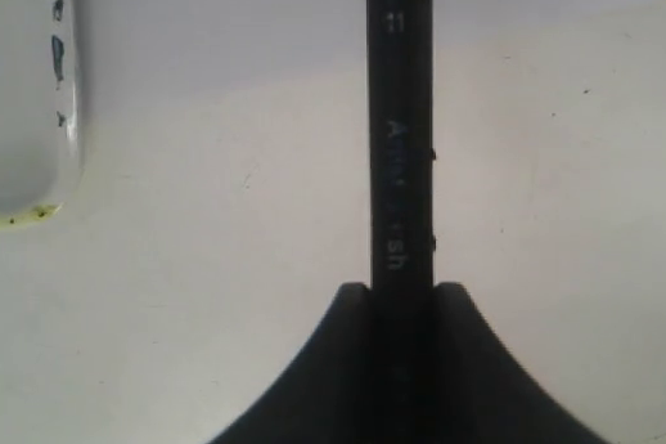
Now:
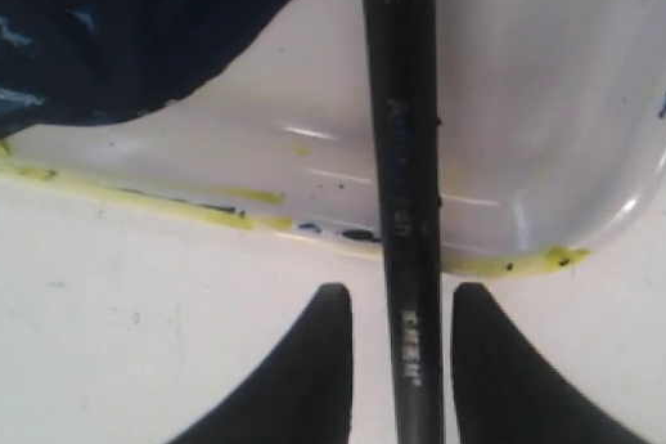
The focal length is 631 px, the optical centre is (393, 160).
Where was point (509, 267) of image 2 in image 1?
[12, 221]
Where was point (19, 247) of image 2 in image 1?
out of view
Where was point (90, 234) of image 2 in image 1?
out of view
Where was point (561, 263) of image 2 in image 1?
[40, 215]
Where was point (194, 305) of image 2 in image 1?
out of view
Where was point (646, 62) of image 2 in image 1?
[47, 95]
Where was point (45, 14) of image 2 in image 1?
out of view
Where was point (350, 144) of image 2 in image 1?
out of view
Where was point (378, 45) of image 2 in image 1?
moved
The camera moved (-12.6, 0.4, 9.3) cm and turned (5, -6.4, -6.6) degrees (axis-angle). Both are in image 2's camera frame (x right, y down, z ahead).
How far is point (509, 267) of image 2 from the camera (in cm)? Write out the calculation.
In image 1: (12, 221)
Lens distortion: small
Without the rotation = (12, 221) rotated by (-5, 6.4, 6.6) degrees = (92, 234)
Disparity in x = 92 - 509 = -417 px
Pixels from centre = 92 - 393 = -301 px
Depth = (focal length · move right - pixels from centre · move ahead) / disparity = (631 · (-12.6) - (-301) · 9.3) / (-417) = (-7950.6 - (-2799.3)) / (-417) = -5151.3 / (-417) = 12.4 cm
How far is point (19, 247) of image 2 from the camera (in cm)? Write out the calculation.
In image 1: out of view, so can't triangulate
Depth by eye ≈ 14.7 cm
